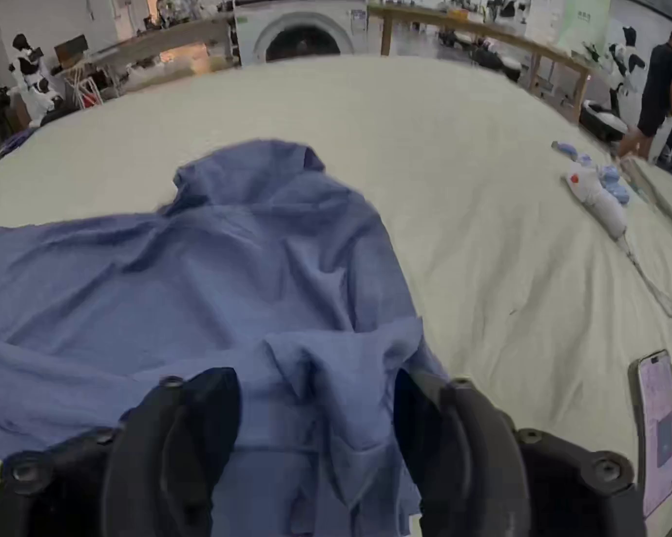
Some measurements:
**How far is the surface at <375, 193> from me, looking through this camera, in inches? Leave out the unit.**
10.7

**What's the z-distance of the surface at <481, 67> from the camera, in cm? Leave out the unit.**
282.8

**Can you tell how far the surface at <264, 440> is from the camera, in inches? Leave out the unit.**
5.6

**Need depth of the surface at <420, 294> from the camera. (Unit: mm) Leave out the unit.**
206

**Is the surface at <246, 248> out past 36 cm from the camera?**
Nope

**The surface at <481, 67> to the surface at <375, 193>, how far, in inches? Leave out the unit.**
165.8

